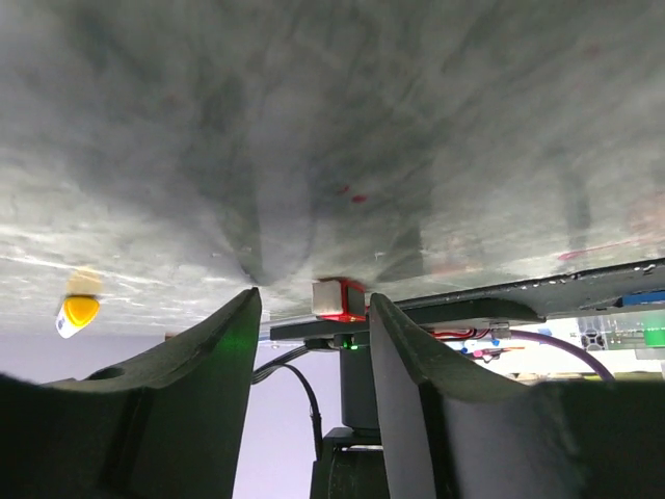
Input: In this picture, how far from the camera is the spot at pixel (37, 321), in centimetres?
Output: Around 26.4 centimetres.
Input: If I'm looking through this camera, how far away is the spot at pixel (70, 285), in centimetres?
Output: Around 14.4 centimetres.
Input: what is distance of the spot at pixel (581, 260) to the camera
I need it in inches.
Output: Around 5.1 inches.
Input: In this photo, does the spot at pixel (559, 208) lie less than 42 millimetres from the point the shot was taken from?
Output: No.
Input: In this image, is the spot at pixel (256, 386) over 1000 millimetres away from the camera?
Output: No.
